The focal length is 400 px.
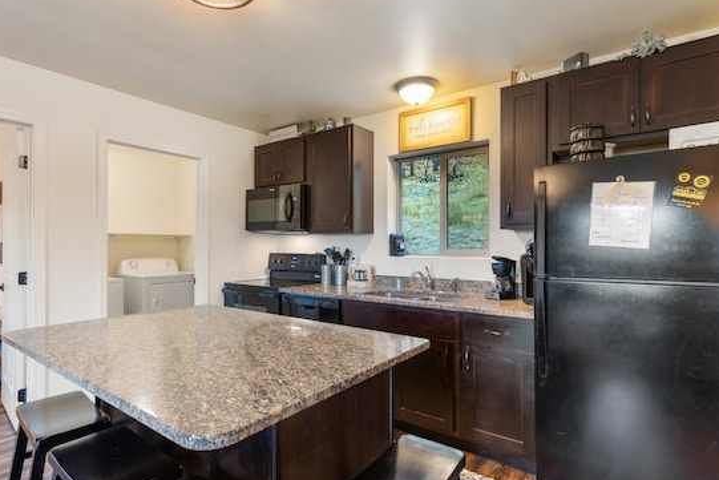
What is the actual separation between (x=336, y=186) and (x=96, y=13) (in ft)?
6.18

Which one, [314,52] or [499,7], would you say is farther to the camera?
[314,52]

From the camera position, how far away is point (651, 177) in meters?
1.65

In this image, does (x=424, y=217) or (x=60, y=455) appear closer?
(x=60, y=455)

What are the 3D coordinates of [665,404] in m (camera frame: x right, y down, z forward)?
(1.24, 0.67, 1.62)

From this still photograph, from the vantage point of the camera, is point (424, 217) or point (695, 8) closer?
point (695, 8)

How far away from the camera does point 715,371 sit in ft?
5.02

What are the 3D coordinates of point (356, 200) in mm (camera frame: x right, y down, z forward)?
(-23, -330, 3319)

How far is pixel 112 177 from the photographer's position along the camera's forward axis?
458cm

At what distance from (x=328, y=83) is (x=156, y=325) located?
1.99m

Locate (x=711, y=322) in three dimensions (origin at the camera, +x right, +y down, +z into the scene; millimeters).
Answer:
(1347, 316, 1535)

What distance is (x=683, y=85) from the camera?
80.1 inches

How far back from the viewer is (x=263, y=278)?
4.13 metres

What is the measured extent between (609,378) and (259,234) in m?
3.25

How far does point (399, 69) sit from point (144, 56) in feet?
5.20

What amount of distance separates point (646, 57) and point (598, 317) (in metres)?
1.42

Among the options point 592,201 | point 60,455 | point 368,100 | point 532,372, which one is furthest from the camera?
point 368,100

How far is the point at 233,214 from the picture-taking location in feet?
12.6

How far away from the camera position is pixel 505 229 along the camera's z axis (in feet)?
8.64

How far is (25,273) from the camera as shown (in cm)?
258

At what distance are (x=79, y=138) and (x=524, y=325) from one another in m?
3.13

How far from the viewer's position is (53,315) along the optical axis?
260cm

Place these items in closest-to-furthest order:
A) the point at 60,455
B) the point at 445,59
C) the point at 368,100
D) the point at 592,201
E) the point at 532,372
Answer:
the point at 60,455, the point at 592,201, the point at 532,372, the point at 445,59, the point at 368,100
